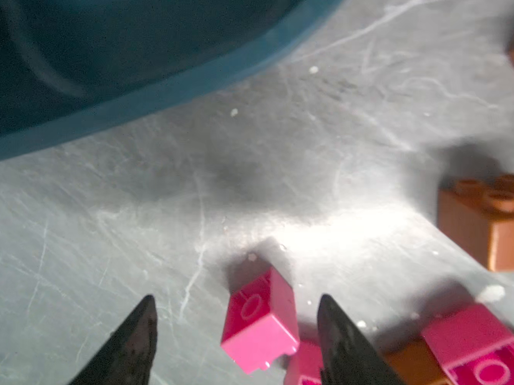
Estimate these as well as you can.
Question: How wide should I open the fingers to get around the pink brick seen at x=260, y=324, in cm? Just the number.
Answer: 4.0

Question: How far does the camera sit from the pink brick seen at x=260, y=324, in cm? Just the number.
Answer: 11.1

